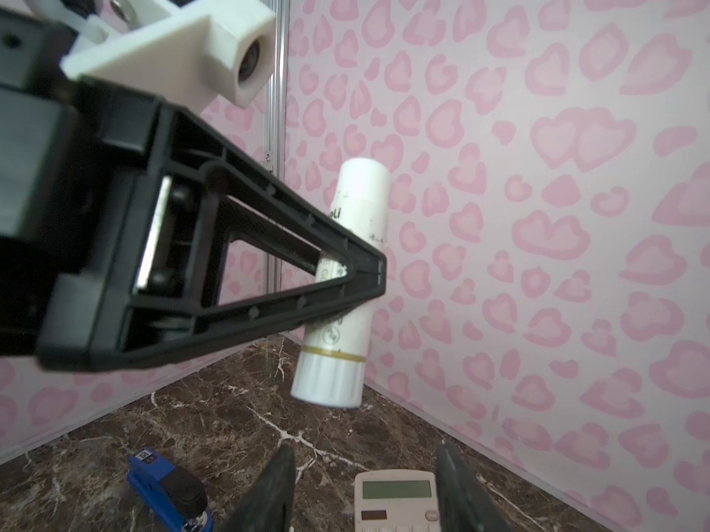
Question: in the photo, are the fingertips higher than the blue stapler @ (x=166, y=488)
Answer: Yes.

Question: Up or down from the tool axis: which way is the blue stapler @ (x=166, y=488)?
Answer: It's down in the gripper's frame.

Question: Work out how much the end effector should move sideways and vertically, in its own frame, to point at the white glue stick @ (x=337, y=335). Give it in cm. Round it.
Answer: 1 centimeter left; 2 centimeters up.

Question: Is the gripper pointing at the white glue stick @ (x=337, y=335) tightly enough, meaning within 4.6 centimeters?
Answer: Yes.

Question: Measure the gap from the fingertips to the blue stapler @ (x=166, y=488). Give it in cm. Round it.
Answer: 41 centimeters.

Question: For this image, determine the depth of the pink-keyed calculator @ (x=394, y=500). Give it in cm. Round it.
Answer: 41 centimeters.

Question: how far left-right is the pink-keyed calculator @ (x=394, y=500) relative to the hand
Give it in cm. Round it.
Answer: 4 centimeters right.

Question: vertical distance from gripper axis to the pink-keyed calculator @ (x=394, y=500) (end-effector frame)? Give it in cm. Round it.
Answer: 36 centimeters down.

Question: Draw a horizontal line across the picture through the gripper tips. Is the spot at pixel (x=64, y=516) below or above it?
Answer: In the picture, the spot at pixel (x=64, y=516) is below the gripper tips.

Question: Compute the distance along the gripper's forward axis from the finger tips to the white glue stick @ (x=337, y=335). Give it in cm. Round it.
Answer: 2 centimeters.

